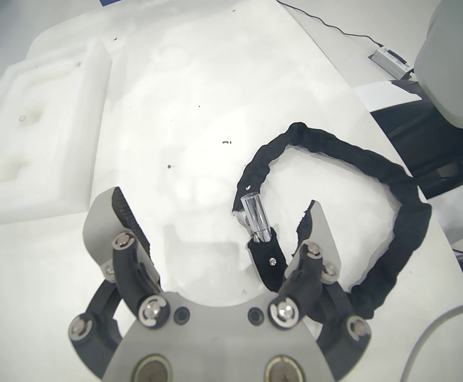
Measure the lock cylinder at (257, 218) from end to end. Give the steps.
True size ≈ 4.9 cm
Edge pixels: (249, 193), (265, 242)
Size in the image = √((265 − 249)² + (242 − 193)²) = 52 px
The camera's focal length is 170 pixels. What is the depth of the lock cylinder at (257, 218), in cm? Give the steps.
Depth = focal length × true size ÷ size in the image = 170 × 4.9 ÷ 52 = 16.0 cm
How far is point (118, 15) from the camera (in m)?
0.372
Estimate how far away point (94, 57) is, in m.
0.269
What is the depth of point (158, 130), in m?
0.251
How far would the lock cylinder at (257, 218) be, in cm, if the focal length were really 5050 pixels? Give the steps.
Depth = focal length × true size ÷ size in the image = 5050 × 4.9 ÷ 52 = 475.9 cm
